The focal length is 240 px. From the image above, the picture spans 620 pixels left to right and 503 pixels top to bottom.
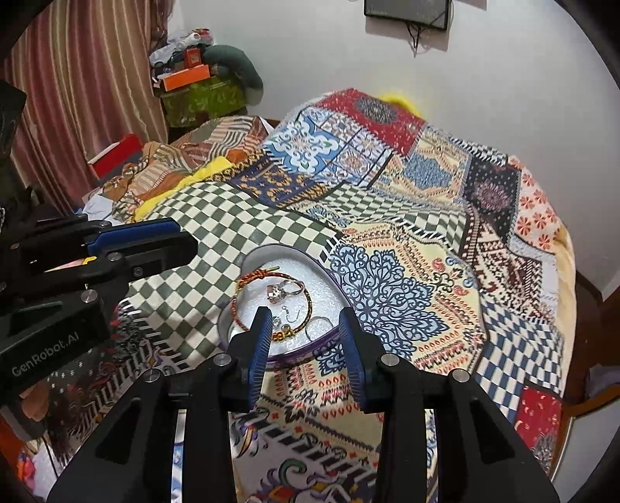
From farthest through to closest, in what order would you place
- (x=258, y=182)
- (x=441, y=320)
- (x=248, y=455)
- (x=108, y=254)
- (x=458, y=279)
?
(x=258, y=182) → (x=458, y=279) → (x=441, y=320) → (x=248, y=455) → (x=108, y=254)

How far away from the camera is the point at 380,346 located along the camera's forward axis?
8.8 cm

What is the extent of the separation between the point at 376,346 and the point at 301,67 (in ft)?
4.985

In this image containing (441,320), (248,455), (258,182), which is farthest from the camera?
(258,182)

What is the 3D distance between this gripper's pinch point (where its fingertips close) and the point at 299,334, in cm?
4.6

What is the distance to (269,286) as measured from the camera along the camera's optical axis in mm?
188

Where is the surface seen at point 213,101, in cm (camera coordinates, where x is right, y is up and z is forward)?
(-54.9, 95.2, 118.3)

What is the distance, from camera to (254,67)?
1.195m

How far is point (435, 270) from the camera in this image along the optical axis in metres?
0.222

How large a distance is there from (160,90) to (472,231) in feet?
5.723

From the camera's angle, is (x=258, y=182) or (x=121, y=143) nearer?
(x=258, y=182)

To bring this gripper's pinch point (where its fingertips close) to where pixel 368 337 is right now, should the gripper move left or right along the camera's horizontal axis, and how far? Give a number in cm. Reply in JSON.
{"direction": "right", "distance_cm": 2.7}

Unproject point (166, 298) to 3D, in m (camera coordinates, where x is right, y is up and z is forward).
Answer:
(-0.134, -0.042, 0.206)

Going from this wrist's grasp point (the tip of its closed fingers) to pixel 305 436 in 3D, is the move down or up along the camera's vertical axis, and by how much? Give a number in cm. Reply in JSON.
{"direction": "down", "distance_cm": 7.5}

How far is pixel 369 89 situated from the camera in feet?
3.365

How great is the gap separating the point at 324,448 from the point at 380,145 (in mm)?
506

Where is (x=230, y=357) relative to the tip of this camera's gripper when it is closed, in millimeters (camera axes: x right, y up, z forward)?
(-27, 0, -52)

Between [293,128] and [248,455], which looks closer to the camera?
[248,455]

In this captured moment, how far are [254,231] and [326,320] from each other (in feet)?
0.404

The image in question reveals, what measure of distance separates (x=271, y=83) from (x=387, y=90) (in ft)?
2.446

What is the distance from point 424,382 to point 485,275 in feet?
0.885

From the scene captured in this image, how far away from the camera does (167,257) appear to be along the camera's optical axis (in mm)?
107

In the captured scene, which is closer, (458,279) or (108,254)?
(108,254)

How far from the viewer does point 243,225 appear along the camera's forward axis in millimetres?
248

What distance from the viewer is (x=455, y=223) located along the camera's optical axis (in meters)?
0.270

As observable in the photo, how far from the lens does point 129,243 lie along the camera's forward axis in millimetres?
96

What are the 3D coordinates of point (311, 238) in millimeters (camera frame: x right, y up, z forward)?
(9, 18, 237)
